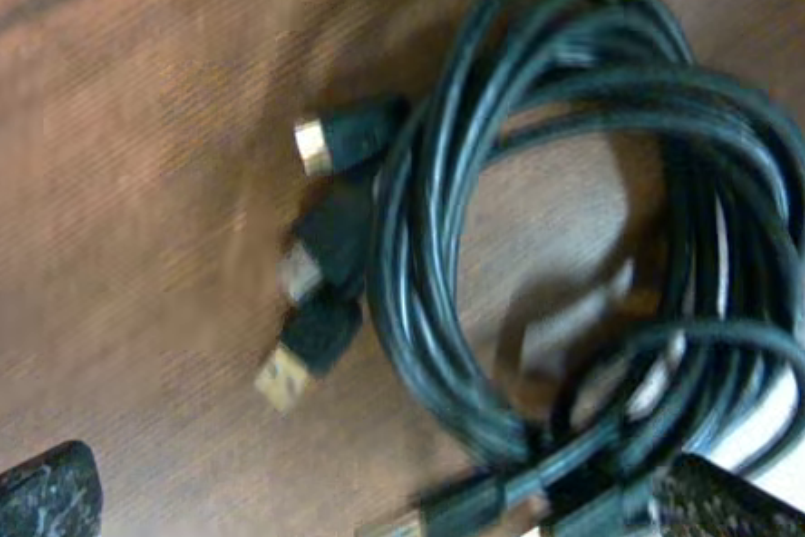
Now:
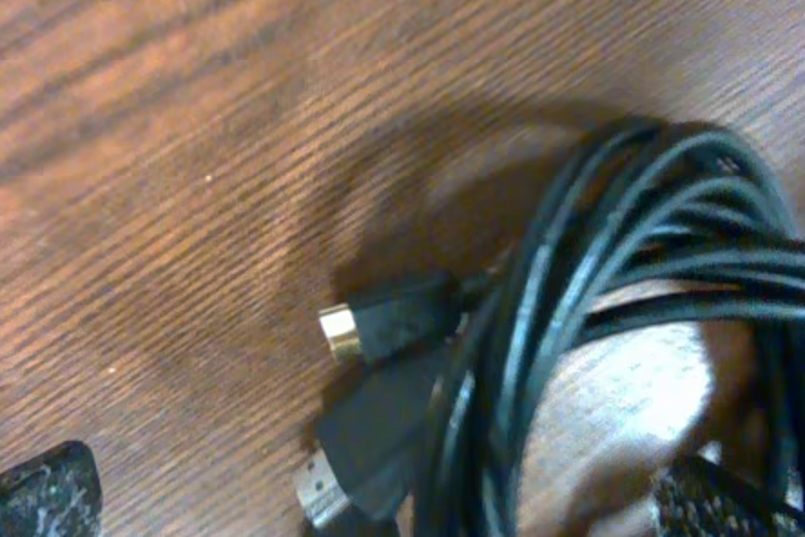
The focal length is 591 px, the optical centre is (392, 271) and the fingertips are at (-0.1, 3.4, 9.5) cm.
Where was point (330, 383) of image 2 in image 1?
[305, 196]
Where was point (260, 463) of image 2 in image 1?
[248, 261]
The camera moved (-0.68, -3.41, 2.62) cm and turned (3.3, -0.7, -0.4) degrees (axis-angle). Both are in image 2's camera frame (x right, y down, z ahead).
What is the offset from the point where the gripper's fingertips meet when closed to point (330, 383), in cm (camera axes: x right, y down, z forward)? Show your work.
Same point in image 1: (305, 196)
Lens distortion: small
Corrected for the turn = (305, 196) rotated by (-3.3, 0.7, 0.4) degrees = (313, 230)
Disparity in y = 230 − 383 = -153 px
Pixels from centre = 230 − 271 = -41 px
Depth = (focal length × move down − pixels from centre × move ahead) / disparity = (591 × (-3.41) − (-41) × 2.62) / (-153) = (-2015.31 − (-107.42)) / (-153) = -1907.89 / (-153) = 12.5 cm
Right of the camera = (x − centre x) × depth / focal length = (330 − 392) × 12.5 / 591 = -1.3 cm
Down from the camera = (y − centre y) × depth / focal length = (383 − 271) × 12.5 / 591 = 2.4 cm
Offset = (right, down, depth) − fingertips = (-1.3, 2.4, 12.5) − (-0.1, 3.4, 9.5) = (-1.2, -1.0, 3.0) cm
Between the fingers? no
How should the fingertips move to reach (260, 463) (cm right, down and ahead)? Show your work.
Same point in image 1: (248, 261)
Lens distortion: small
Corrected for the turn = (248, 261) rotated by (-3.3, 0.7, 0.4) degrees = (255, 294)
Disparity in y = 294 − 463 = -169 px
Pixels from centre = 294 − 271 = 23 px
Depth = (focal length × move down − pixels from centre × move ahead) / disparity = (591 × (-3.41) − 23 × 2.62) / (-169) = (-2015.31 − 60.26) / (-169) = -2075.57 / (-169) = 12.3 cm
Right of the camera = (x − centre x) × depth / focal length = (260 − 392) × 12.3 / 591 = -2.7 cm
Down from the camera = (y − centre y) × depth / focal length = (463 − 271) × 12.3 / 591 = 4.0 cm
Offset = (right, down, depth) − fingertips = (-2.7, 4.0, 12.3) − (-0.1, 3.4, 9.5) = (-2.6, 0.6, 2.8) cm
Between the fingers? no
